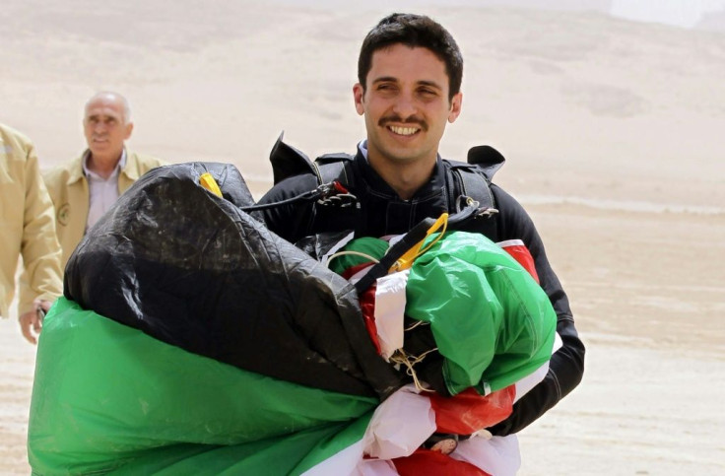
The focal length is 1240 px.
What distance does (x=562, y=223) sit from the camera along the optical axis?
2105 cm

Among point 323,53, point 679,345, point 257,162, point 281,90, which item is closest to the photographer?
point 679,345

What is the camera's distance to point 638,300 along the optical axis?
14164 mm

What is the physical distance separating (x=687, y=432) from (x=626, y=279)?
25.7ft

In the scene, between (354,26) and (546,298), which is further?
(354,26)

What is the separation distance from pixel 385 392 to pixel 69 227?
472 centimetres

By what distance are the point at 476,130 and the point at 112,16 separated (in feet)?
115

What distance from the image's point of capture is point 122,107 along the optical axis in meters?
7.52

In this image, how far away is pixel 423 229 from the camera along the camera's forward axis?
8.88 feet

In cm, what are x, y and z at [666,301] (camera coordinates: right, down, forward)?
(349, 72, 1427)

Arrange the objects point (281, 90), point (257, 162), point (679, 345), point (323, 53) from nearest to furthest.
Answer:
point (679, 345), point (257, 162), point (281, 90), point (323, 53)

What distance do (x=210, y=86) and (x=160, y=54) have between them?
8849mm

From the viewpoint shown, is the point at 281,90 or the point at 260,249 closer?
the point at 260,249

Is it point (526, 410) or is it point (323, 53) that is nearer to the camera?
point (526, 410)

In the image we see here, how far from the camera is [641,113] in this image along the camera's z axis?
5291 centimetres

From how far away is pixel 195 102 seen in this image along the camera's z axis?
47.6 m

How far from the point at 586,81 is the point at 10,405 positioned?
54.4 m

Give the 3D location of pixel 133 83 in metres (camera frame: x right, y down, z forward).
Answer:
(-9.55, -6.45, 51.78)

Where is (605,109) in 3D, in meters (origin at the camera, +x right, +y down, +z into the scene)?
(10.38, -5.47, 53.09)

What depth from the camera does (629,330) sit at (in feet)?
39.6

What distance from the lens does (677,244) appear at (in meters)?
19.5

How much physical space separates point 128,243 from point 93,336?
218 millimetres

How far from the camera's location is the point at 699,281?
52.5 feet
